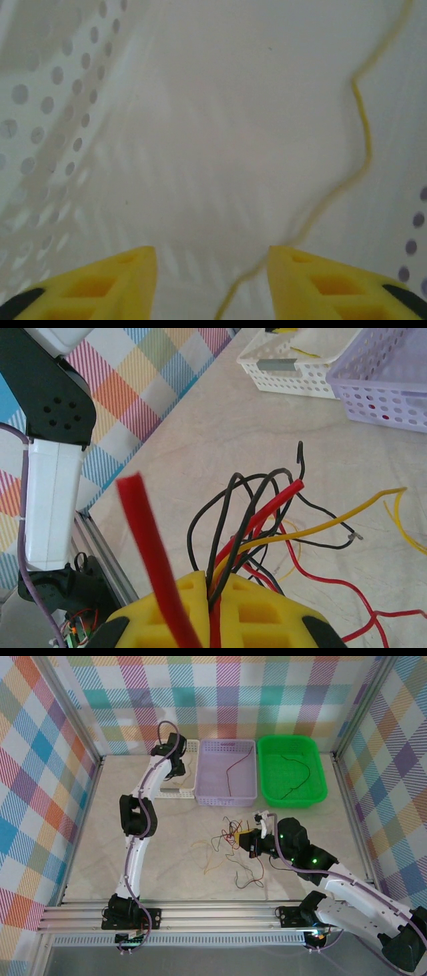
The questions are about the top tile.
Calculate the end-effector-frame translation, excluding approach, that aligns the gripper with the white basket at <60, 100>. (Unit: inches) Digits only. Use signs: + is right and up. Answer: [-2.9, 1.7]
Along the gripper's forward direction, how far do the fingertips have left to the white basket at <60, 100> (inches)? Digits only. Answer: 2.4
